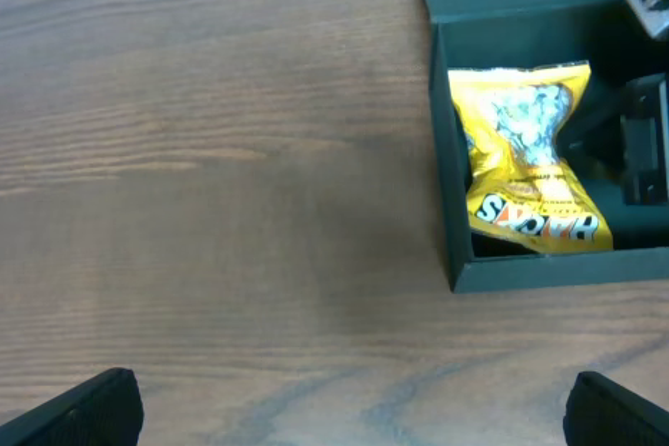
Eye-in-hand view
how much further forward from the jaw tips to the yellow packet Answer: About 21.6cm
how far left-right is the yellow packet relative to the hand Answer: 12.3cm right
